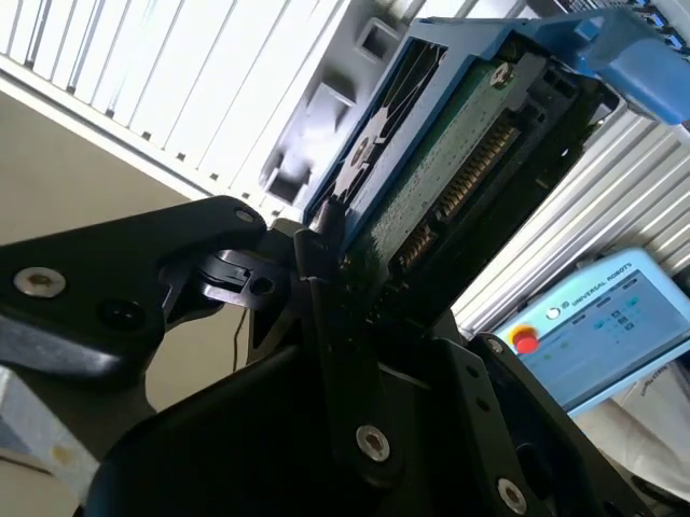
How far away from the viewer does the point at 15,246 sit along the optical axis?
0.071 m

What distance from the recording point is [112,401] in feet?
0.214

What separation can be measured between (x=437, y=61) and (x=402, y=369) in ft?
0.315

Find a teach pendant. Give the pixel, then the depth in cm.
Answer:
[604, 312], 53.5 cm

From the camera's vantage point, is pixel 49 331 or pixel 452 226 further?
pixel 452 226

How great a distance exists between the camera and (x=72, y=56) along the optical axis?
0.416m

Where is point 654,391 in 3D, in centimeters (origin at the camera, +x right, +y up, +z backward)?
(58.7, -25.5, -79.5)

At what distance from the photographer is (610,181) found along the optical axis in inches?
18.67

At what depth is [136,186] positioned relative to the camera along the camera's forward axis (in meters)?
1.359

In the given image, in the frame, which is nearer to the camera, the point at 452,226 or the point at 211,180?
the point at 452,226

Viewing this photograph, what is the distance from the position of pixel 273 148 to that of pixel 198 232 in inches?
14.81

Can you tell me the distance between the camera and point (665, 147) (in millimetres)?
453

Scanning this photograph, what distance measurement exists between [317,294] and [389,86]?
113 millimetres

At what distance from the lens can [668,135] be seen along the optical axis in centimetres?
44.7

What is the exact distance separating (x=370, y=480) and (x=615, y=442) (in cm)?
96.1

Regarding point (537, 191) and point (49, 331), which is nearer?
point (49, 331)

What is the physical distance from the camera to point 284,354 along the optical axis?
0.087 metres

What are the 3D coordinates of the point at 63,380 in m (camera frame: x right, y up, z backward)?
(-0.042, -0.019, -0.064)
